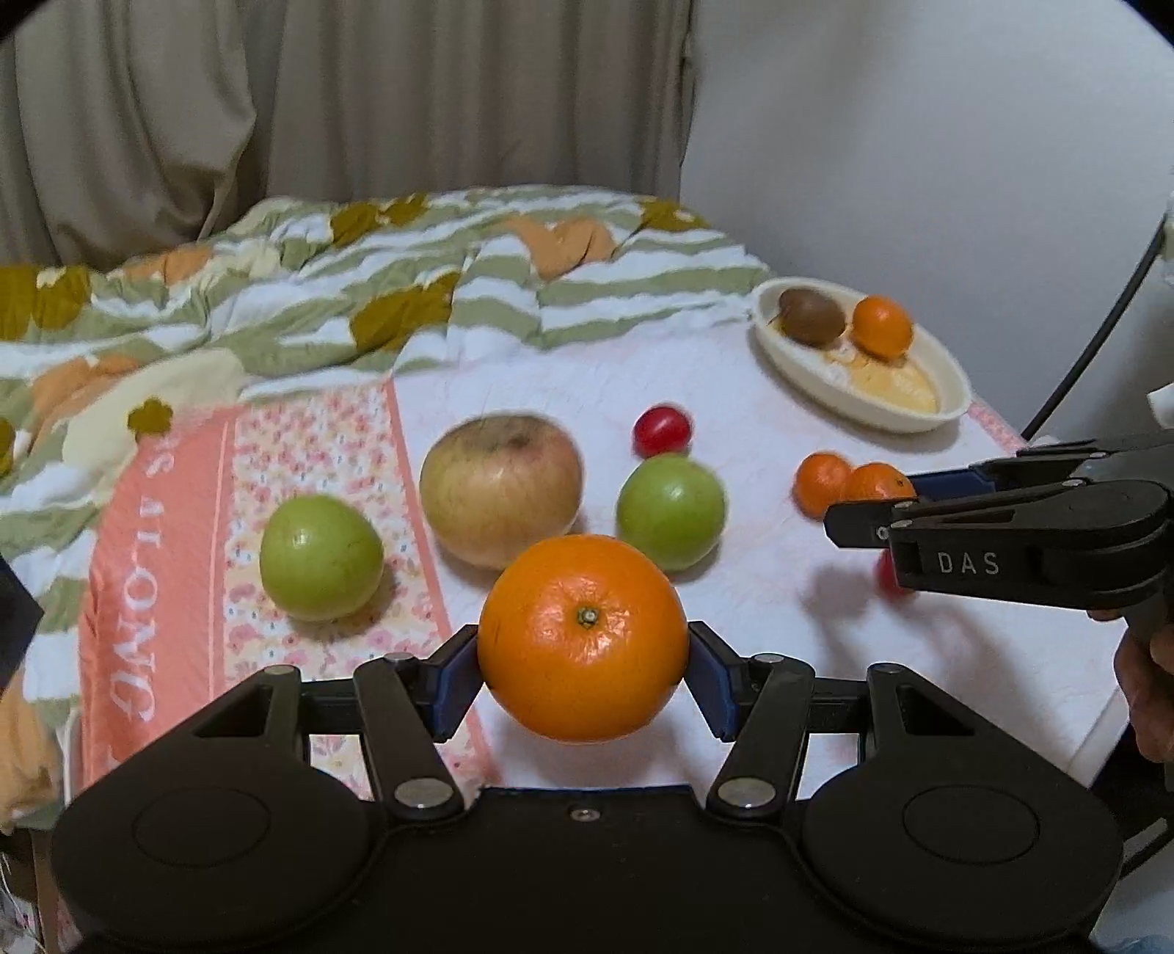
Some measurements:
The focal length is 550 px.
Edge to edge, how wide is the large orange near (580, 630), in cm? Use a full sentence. In reality, the large orange near (580, 630) is 5.2 cm wide.
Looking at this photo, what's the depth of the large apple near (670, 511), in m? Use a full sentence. The large apple near (670, 511) appears at a camera distance of 0.237 m.
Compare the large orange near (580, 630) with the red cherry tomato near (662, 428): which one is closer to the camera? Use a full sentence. Between the large orange near (580, 630) and the red cherry tomato near (662, 428), the lens is nearest to the large orange.
